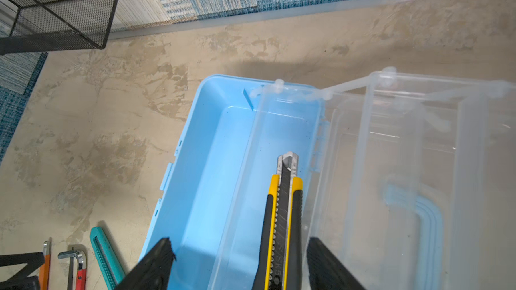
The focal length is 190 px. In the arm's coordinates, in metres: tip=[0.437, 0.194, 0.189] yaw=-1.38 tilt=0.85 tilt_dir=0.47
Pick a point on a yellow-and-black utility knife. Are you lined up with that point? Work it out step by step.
Yellow-and-black utility knife: at (282, 224)
Where the gripper would land if lowered straight down: (265, 235)
Error right in the picture ≈ 0.015 m
Error up in the picture ≈ 0.008 m
Picture right, in the arm's axes = (cos(yaw), sin(yaw)) = (cos(-1.38), sin(-1.38)) = (0.190, -0.982)
Picture up, in the arm's axes = (-sin(yaw), cos(yaw)) = (0.982, 0.190)
Move = error right · picture right + error up · picture up = 0.015 · (0.190, -0.982) + 0.008 · (0.982, 0.190) = (0.011, -0.013) m
Goal = tip + move = (0.437, 0.194) + (0.011, -0.013) = (0.448, 0.181) m
Distance to move = √(0.011² + (-0.013)²) = 0.017 m
Lined up (within 0.02 m)? 0.017 < 0.02, so yes
